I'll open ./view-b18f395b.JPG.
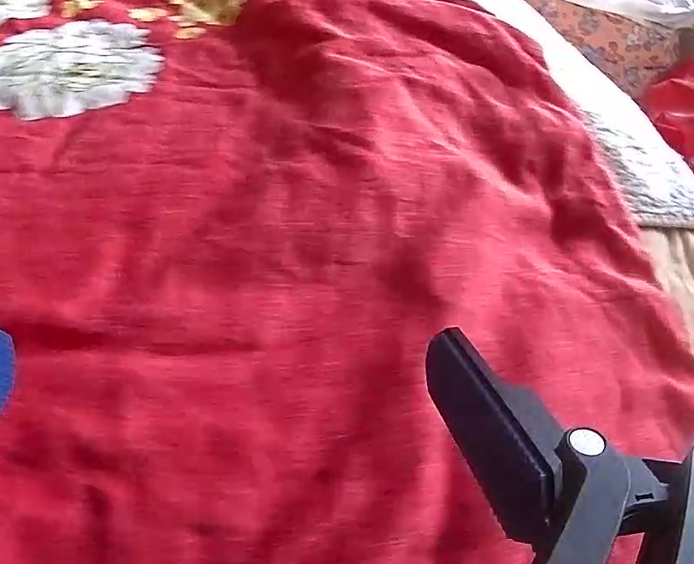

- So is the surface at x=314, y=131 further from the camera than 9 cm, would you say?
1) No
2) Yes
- 2
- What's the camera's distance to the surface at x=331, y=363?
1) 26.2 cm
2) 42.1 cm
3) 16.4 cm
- 3
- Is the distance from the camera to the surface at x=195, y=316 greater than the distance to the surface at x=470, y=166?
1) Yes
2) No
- 2
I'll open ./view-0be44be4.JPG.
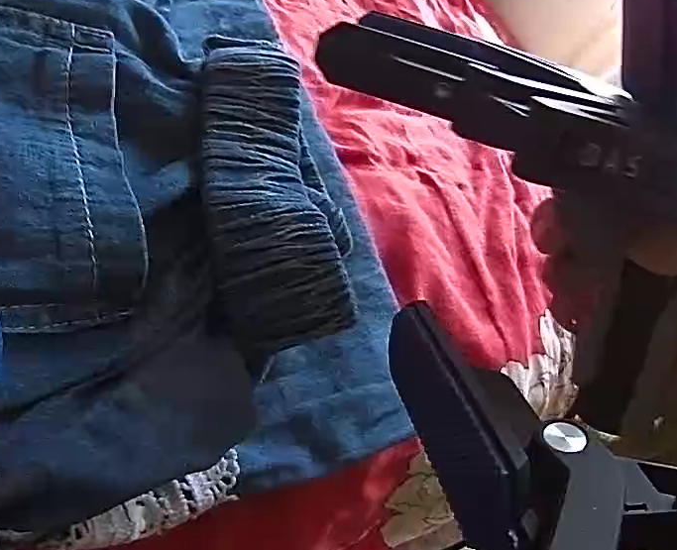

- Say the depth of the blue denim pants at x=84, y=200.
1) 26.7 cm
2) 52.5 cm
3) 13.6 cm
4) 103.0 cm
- 3
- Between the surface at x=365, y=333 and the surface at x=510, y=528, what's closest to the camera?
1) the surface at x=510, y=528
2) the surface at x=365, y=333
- 1
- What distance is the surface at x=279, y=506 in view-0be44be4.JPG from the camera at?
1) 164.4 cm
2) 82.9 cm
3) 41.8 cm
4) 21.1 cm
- 4
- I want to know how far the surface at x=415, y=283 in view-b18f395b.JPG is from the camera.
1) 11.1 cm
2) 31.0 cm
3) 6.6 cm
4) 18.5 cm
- 4
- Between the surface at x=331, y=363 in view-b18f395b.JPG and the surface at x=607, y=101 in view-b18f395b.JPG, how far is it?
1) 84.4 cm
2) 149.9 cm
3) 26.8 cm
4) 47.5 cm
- 3
